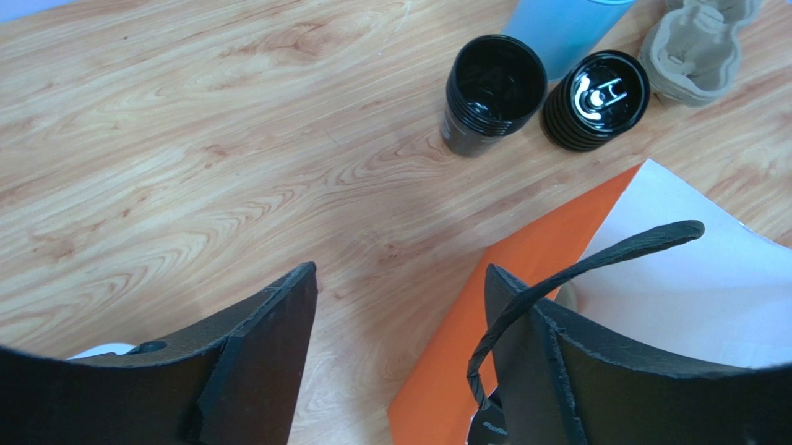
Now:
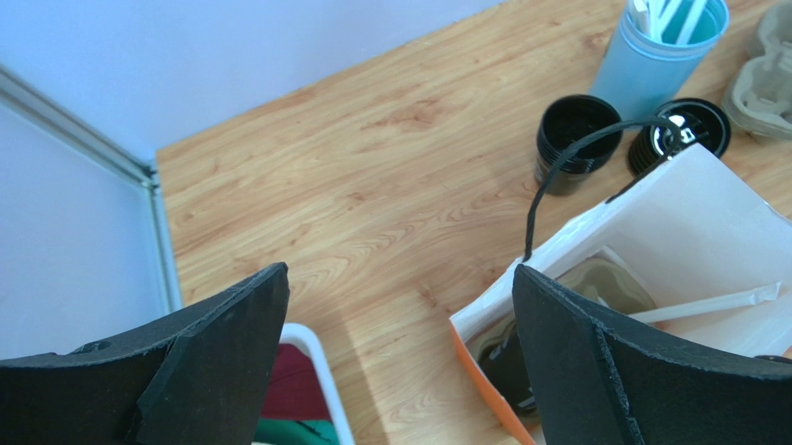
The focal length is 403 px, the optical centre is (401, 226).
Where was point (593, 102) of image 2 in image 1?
[514, 47]
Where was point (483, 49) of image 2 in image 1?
out of view
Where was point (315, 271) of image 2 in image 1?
[161, 251]
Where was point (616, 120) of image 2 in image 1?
[540, 72]
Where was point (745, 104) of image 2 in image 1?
[659, 62]
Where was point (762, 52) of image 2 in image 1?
[680, 4]
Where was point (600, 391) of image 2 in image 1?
on the gripper
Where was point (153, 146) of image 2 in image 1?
out of view
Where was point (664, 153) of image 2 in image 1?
[584, 115]
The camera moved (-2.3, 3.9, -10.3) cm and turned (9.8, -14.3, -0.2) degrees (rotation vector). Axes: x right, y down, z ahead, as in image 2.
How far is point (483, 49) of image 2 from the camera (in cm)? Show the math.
In image 1: out of view, so can't triangulate
Depth ≈ 66.5 cm
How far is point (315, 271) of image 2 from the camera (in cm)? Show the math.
In image 1: (161, 251)
Lens distortion: small
With the camera's turn undone = (161, 251) rotated by (-9.8, 14.3, 0.2) degrees = (278, 315)
Parallax in y = 315 - 271 = 44 px
Pixels from centre = 315 - 226 = 89 px
Depth = (focal length * move down - pixels from centre * move ahead) / parallax = (403 * 3.9 - 89 * (-10.3)) / 44 = (1571.7 - (-916.7)) / 44 = 2488.4 / 44 = 56.6 cm
